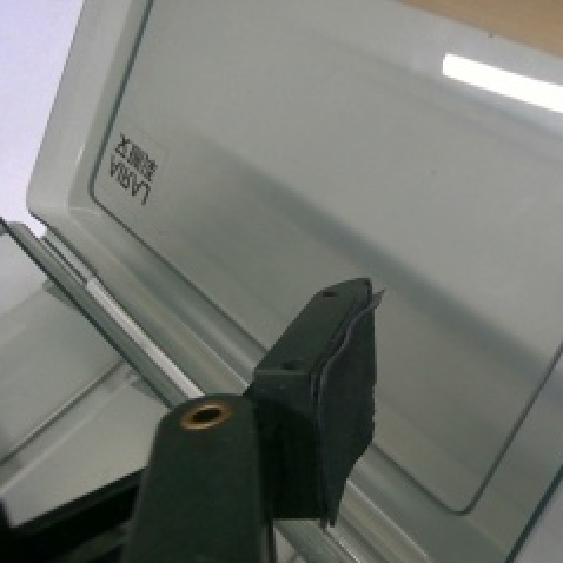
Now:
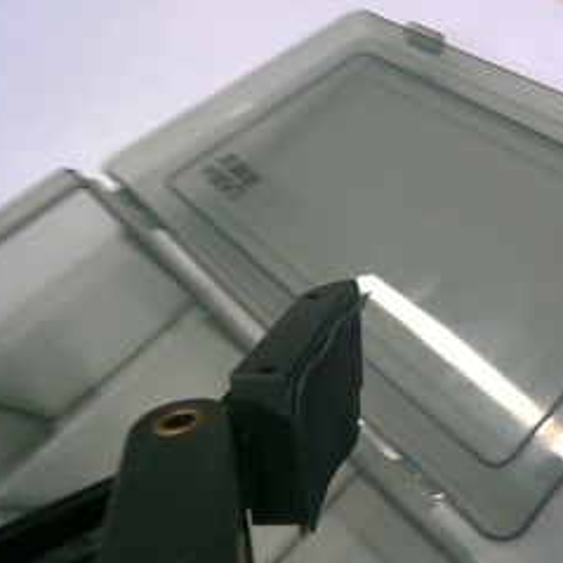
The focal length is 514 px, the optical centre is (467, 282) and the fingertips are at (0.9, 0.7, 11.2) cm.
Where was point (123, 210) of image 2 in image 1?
[50, 261]
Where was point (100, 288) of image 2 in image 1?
[21, 346]
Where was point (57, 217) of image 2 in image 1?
out of view
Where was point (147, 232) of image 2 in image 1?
[81, 283]
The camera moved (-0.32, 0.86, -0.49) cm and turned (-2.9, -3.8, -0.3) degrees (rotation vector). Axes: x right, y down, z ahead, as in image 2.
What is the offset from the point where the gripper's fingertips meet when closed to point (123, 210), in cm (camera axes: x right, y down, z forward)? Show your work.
In image 1: (50, 261)
Lens distortion: small
With the camera's turn undone = (50, 261) rotated by (2.9, 3.8, 0.3) degrees = (103, 235)
Shift in y = 235 - 210 = 25 px
Pixels from centre = 235 - 282 = -47 px
Depth = (focal length * move down - pixels from centre * move ahead) / shift = (514 * 0.86 - (-47) * (-0.49)) / 25 = (442.04 - 23.03) / 25 = 419.01 / 25 = 16.8 cm
Right of the camera ≈ -11.4 cm
Down from the camera ≈ -2.4 cm
Offset = (right, down, depth) - fingertips = (-11.4, -2.4, 16.8) - (0.9, 0.7, 11.2) = (-12.3, -3.1, 5.6) cm
Between the fingers? no
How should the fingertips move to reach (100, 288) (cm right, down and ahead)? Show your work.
In image 1: (21, 346)
Lens distortion: small
With the camera's turn undone = (21, 346) rotated by (2.9, 3.8, 0.3) degrees = (79, 315)
Shift in y = 315 - 288 = 27 px
Pixels from centre = 315 - 282 = 33 px
Depth = (focal length * move down - pixels from centre * move ahead) / shift = (514 * 0.86 - 33 * (-0.49)) / 27 = (442.04 - (-16.17)) / 27 = 458.21 / 27 = 17.0 cm
Right of the camera ≈ -12.3 cm
Down from the camera ≈ 0.2 cm
Offset = (right, down, depth) - fingertips = (-12.3, 0.2, 17.0) - (0.9, 0.7, 11.2) = (-13.2, -0.5, 5.8) cm
Between the fingers? no
